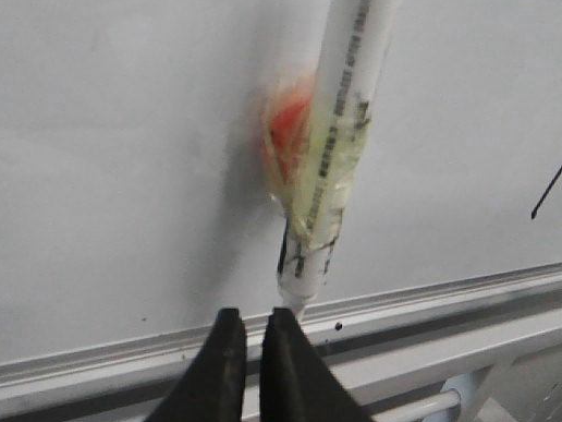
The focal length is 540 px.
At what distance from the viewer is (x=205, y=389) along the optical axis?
0.265 ft

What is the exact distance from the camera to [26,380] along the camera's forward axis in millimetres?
161

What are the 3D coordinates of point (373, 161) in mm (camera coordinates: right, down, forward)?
(30, -16, 175)

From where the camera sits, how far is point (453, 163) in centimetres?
19.6

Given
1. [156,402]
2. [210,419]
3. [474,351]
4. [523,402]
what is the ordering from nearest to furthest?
[210,419], [156,402], [474,351], [523,402]

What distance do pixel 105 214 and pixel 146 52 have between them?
0.045m

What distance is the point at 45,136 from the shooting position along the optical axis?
0.394ft

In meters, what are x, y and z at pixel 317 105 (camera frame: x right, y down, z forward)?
(0.009, -0.025, 0.128)

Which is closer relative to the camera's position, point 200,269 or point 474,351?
point 200,269

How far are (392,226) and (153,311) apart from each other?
92 mm

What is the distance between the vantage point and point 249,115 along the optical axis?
0.465ft

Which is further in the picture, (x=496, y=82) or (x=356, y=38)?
(x=496, y=82)

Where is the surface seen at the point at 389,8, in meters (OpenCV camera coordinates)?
(0.023, -0.043, 0.115)

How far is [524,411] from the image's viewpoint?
439 mm

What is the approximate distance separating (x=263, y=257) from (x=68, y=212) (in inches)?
2.62

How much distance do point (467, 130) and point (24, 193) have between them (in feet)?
0.467

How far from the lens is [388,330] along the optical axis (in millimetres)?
238

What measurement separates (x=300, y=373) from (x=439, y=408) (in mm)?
279

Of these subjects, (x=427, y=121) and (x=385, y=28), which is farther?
(x=427, y=121)

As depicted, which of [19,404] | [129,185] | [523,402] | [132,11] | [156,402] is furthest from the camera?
[523,402]

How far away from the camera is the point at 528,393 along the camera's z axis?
41.4cm

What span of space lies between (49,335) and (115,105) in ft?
0.245

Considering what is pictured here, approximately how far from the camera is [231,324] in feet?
0.336
